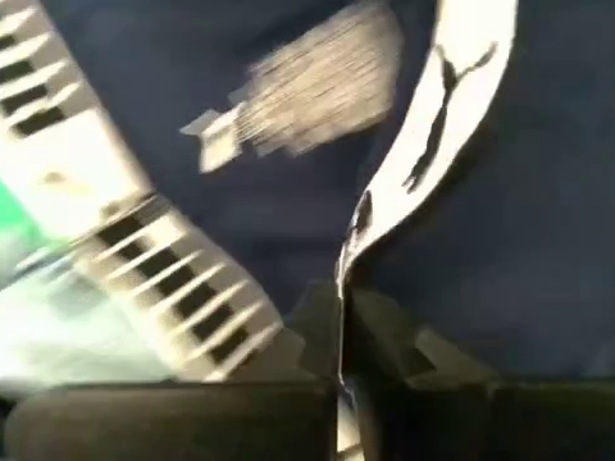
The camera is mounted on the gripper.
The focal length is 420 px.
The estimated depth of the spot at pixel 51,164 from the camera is 125 millimeters.
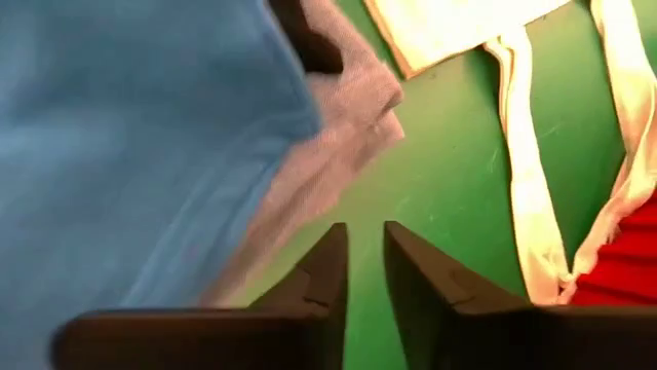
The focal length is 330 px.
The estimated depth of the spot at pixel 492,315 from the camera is 49 millimeters.
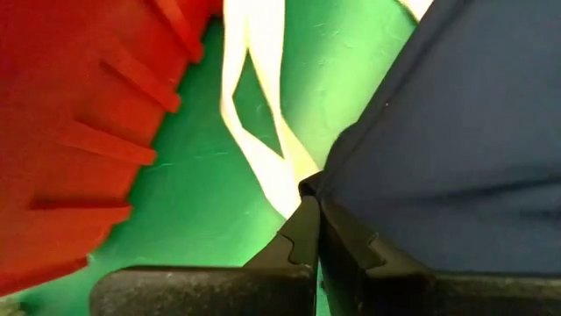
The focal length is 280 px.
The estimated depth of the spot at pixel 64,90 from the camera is 89 millimeters.
